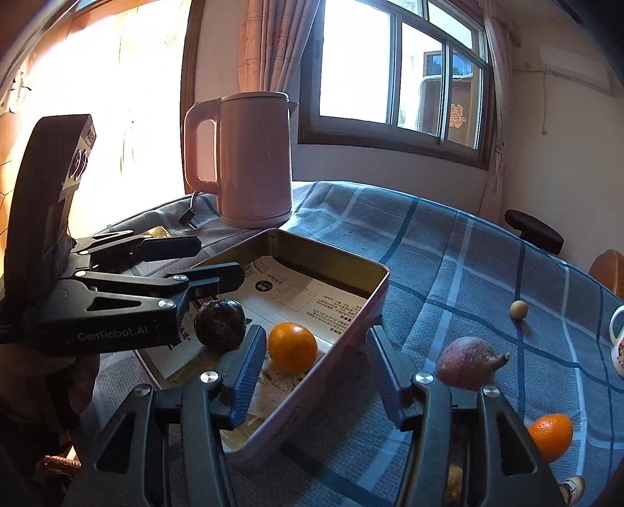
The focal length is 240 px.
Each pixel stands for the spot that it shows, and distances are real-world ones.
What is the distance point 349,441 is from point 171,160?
3.924 feet

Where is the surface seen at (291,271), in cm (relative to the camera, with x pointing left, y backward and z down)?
(2.8, -28.3, 0.3)

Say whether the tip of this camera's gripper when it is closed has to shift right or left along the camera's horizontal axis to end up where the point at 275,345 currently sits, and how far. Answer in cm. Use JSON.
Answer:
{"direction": "left", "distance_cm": 2.9}

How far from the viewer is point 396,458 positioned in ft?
0.364

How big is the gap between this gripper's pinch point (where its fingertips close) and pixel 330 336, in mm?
77

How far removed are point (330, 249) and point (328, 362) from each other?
0.442ft

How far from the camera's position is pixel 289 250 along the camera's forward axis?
28.1cm

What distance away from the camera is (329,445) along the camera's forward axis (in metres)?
0.122

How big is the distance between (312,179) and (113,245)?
3.741 feet

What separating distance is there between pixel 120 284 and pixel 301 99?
116.1cm

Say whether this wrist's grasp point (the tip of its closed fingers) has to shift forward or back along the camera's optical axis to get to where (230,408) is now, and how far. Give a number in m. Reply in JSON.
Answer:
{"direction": "back", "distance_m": 0.062}

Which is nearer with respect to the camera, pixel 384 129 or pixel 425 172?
pixel 384 129

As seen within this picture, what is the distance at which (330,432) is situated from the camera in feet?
0.428

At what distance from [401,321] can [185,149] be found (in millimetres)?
404

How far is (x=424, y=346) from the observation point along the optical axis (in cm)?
19.2

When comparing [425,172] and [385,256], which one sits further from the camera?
[425,172]

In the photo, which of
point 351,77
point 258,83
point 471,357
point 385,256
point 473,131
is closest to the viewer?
point 471,357

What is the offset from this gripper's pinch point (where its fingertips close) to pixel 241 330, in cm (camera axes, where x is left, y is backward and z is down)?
(6.0, -5.2, 1.3)

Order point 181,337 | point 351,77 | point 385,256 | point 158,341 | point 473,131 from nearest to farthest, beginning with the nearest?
1. point 158,341
2. point 181,337
3. point 385,256
4. point 351,77
5. point 473,131

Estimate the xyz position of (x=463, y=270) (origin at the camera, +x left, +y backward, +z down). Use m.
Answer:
(-0.208, -0.291, 0.002)

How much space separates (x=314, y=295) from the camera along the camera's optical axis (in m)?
0.250

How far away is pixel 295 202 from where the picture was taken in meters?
0.475

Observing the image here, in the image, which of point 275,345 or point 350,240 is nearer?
point 275,345

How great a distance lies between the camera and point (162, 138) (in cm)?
81.5

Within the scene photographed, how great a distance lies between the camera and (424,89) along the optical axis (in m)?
1.200

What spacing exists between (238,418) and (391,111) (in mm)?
1577

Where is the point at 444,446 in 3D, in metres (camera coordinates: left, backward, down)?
(-0.035, -0.044, 0.048)
